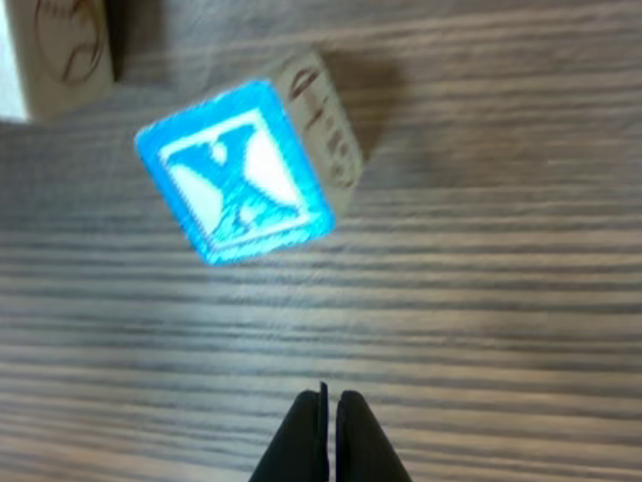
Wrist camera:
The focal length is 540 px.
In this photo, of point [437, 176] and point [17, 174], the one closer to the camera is point [437, 176].
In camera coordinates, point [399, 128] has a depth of 4.5 inches.
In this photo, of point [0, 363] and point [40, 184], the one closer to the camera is point [40, 184].
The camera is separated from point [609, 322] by 4.9 inches.
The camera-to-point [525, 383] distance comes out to 5.5 inches.
